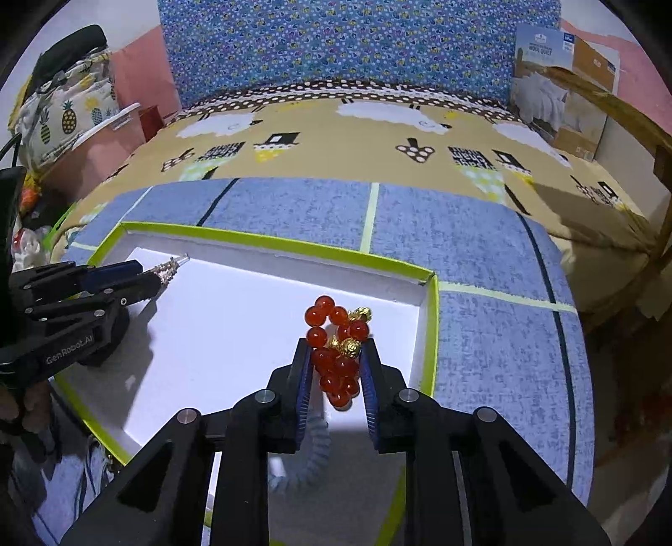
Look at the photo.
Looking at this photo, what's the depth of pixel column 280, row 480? 0.094 m
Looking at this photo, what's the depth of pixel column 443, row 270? 0.172 m
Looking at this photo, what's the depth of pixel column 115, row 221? 0.250 m
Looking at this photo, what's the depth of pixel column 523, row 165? 0.451 m
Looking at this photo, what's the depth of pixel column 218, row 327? 0.151 m
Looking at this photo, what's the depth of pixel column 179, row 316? 0.157 m
